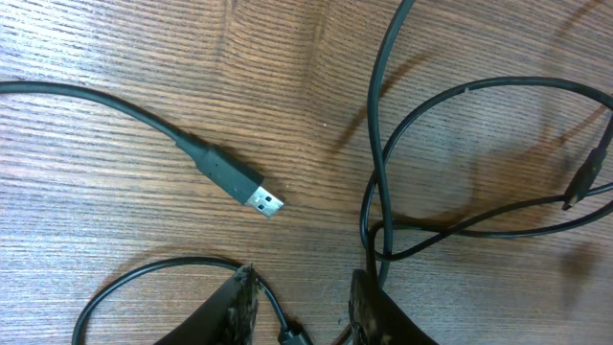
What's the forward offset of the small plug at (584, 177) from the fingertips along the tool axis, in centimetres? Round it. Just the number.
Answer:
8
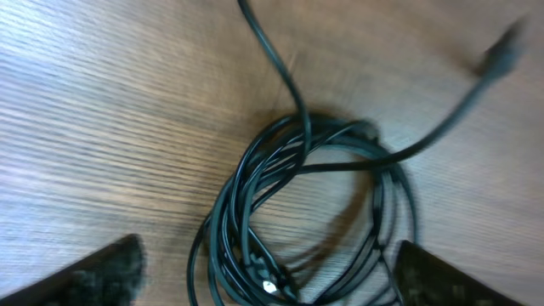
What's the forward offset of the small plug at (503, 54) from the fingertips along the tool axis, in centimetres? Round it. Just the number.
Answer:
11
